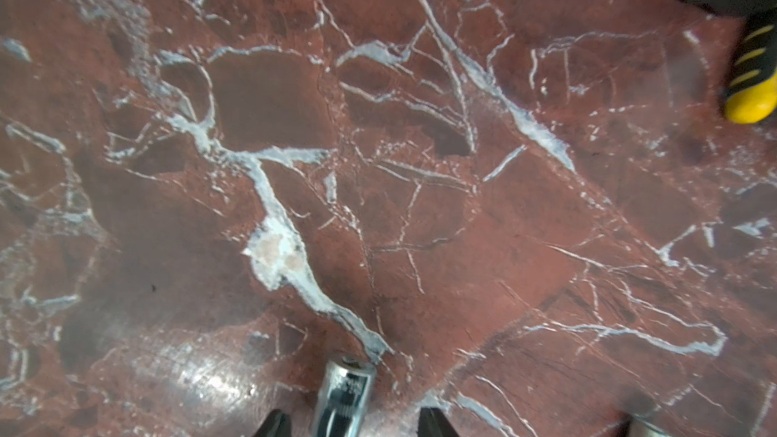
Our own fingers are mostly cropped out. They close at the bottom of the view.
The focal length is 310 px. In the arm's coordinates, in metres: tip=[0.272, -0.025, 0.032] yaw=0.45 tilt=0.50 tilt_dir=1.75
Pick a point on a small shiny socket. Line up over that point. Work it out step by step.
Small shiny socket: pixel (343, 404)
Spot straight below the gripper: (350, 409)
Offset right in the picture ≈ -0.002 m
Offset up in the picture ≈ 0.002 m
Picture right, in the arm's axes = (cos(yaw), sin(yaw)) = (cos(0.45), sin(0.45)) = (0.900, 0.435)
Picture up, in the arm's axes = (-sin(yaw), cos(yaw)) = (-0.435, 0.900)
Move = offset right · picture right + offset up · picture up = -0.002 · (0.900, 0.435) + 0.002 · (-0.435, 0.900) = (-0.003, 0.001) m
New position = tip + move = (0.272, -0.025) + (-0.003, 0.001) = (0.269, -0.024) m
Length of the move = √((-0.003)² + 0.001²) = 0.003 m
Lined up to begin with (within 0.02 m)? 0.003 < 0.02, so yes
